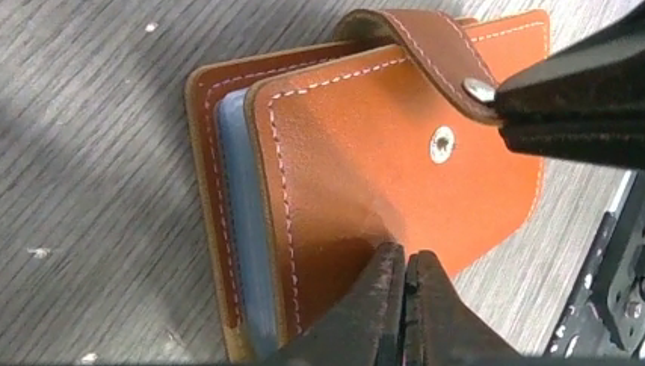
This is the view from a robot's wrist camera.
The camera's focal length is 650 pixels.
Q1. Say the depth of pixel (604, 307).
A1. 31.3 cm.

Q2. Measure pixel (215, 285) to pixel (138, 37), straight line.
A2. 5.5 cm.

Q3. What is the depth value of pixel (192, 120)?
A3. 13.5 cm.

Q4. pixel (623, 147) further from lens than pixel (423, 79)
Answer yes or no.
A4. No.

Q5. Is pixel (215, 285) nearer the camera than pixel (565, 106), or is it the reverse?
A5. Pixel (565, 106).

